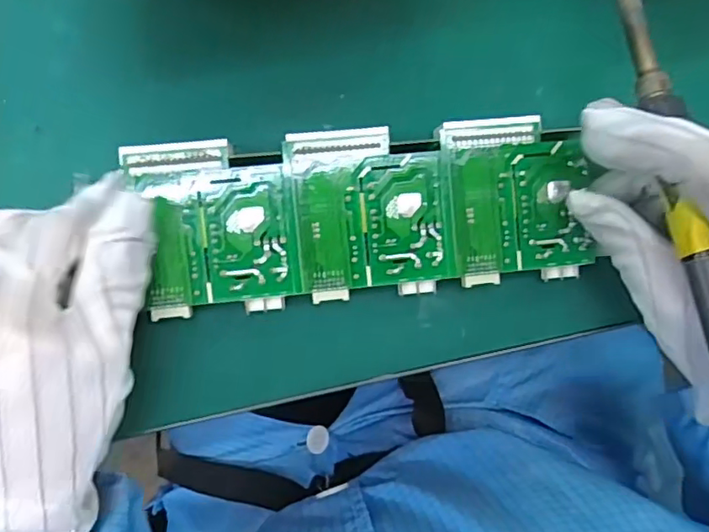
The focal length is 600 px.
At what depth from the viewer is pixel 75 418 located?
215 mm

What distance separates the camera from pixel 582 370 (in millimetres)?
455

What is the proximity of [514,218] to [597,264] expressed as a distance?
47 millimetres

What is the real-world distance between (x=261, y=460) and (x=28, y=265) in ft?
0.979

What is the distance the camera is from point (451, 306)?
0.288 m

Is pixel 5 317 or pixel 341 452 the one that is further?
pixel 341 452

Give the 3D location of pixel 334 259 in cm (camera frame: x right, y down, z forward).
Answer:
(-0.9, -0.3, 26.9)

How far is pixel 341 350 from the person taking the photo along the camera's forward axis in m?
0.286

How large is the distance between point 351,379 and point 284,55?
0.157m

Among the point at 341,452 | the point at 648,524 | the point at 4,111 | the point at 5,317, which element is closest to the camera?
the point at 5,317

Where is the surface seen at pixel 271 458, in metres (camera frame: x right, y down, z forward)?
(-0.064, 0.149, 0.466)

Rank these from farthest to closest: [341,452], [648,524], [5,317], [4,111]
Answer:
[341,452]
[4,111]
[648,524]
[5,317]

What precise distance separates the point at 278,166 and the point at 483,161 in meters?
0.092

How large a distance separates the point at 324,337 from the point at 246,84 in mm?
123

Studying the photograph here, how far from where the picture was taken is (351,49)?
11.22 inches

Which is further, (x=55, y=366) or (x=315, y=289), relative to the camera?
(x=315, y=289)

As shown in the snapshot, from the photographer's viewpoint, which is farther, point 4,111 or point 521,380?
point 521,380

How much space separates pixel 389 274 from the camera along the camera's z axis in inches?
10.68

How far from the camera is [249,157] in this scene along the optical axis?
0.863 ft

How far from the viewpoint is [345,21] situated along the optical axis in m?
0.284

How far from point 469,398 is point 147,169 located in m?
0.293

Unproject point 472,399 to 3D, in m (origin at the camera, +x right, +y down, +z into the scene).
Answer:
(0.088, 0.100, 0.447)

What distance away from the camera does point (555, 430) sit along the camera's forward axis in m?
0.424
